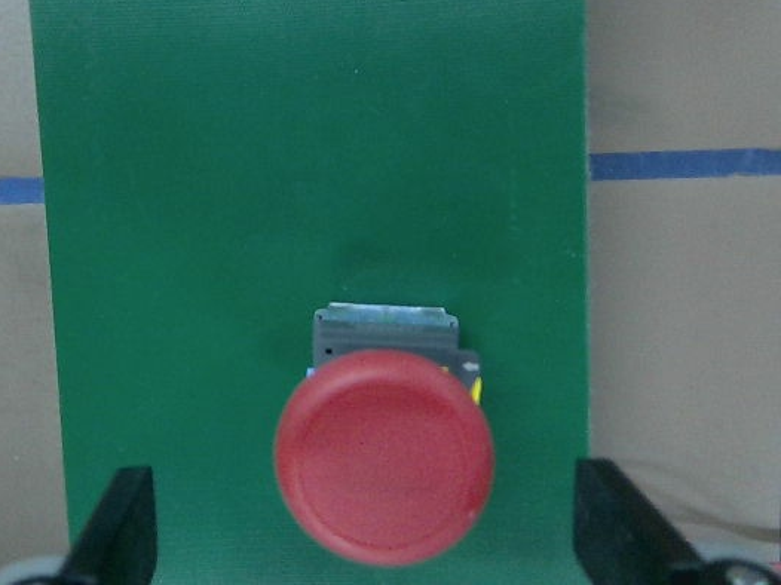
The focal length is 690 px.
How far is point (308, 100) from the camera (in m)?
0.187
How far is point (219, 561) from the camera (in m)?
0.199
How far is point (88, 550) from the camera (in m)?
0.113
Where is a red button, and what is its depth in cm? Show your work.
Position in the image: (383, 440)
Edge pixels: (275, 458), (493, 458)
Span in pixels = 493 - 275 = 218 px
True span ≈ 4.9 cm
Depth = focal length * true span / span in pixels = 690 * 4.9 / 218 = 15.5 cm
